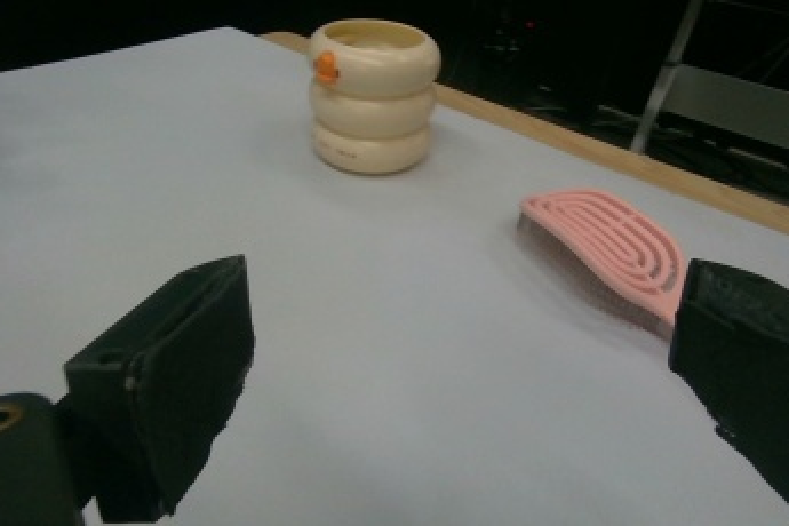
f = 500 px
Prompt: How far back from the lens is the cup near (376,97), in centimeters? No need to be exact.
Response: 36 cm

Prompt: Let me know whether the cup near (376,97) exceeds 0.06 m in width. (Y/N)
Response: Y

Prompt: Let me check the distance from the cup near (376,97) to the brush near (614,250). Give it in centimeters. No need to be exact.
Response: 20 cm

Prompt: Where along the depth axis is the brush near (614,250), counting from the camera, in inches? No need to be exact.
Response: 12 in

